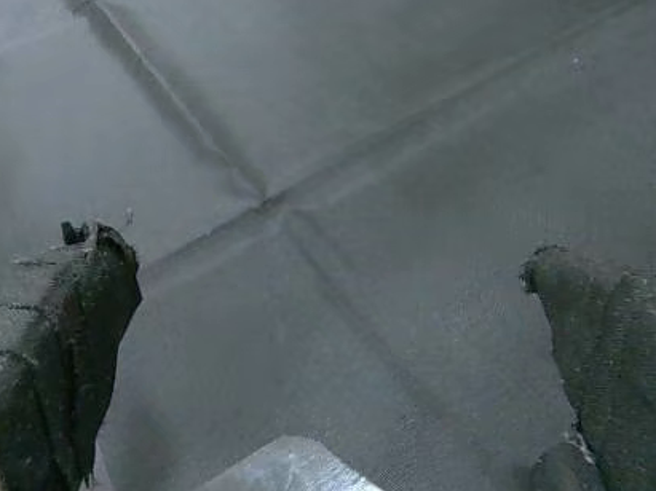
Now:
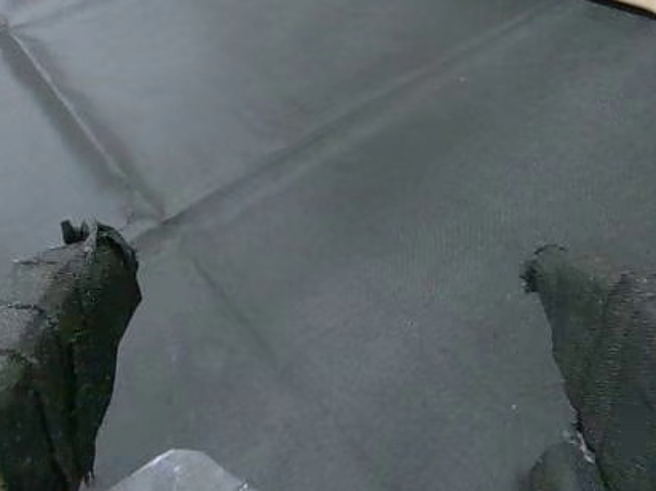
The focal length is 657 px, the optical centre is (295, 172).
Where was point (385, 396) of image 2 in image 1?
[497, 389]
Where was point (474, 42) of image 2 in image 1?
[576, 26]
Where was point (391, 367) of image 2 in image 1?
[503, 360]
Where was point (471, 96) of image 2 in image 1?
[575, 83]
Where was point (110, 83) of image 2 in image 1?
[199, 57]
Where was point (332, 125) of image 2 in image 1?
[429, 108]
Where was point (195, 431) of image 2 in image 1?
[305, 412]
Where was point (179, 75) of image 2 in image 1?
[268, 51]
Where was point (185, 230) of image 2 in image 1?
[284, 210]
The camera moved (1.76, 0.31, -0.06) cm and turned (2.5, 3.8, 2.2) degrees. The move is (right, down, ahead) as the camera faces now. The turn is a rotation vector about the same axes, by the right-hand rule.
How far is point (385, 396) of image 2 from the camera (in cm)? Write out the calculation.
In image 1: (497, 389)
Lens distortion: small
Without the rotation = (497, 389) rotated by (-2.5, -3.8, -2.2) degrees = (461, 410)
Disparity in x = 461 - 385 = 76 px
Pixels from centre = 461 - 295 = 166 px
Depth = (focal length · move right - pixels from centre · move ahead) / disparity = (657 · 1.76 - 166 · (-0.06)) / 76 = (1156.32 - (-9.96)) / 76 = 1166.28 / 76 = 15.3 cm
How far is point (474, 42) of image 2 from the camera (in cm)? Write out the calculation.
In image 1: (576, 26)
Lens distortion: small
Without the rotation = (576, 26) rotated by (-2.5, -3.8, -2.2) degrees = (519, 50)
Disparity in x = 519 - 474 = 45 px
Pixels from centre = 519 - 295 = 224 px
Depth = (focal length · move right - pixels from centre · move ahead) / disparity = (657 · 1.76 - 224 · (-0.06)) / 45 = (1156.32 - (-13.44)) / 45 = 1169.76 / 45 = 26.0 cm
